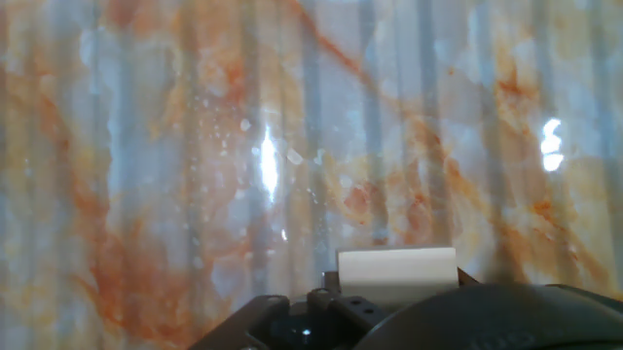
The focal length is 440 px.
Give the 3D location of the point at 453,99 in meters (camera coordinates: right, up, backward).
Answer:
(0.104, 0.059, -0.337)

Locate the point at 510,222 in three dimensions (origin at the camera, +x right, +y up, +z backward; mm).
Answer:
(144, -34, -330)

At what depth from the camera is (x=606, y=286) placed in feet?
1.080

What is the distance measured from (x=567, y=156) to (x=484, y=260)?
10.3 centimetres

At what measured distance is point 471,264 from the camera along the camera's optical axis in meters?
0.326

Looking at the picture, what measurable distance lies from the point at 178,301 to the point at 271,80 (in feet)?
0.573

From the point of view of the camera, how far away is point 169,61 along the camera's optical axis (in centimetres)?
33.0

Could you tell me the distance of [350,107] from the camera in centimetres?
33.3

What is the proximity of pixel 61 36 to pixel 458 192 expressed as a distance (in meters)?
0.317

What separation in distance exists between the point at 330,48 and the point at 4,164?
0.252m

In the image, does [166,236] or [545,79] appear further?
[545,79]

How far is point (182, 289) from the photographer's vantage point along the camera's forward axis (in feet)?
1.031

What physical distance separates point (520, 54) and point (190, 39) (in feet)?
0.830

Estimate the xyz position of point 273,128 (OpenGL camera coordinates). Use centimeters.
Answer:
(-3.3, 3.6, -32.9)

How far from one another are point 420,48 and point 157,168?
0.218 metres

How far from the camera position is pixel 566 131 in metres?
0.339

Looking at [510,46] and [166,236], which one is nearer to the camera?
[166,236]

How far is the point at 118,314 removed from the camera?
31.0cm

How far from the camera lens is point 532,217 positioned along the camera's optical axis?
33.1 cm

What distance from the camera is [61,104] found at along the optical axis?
0.323 meters
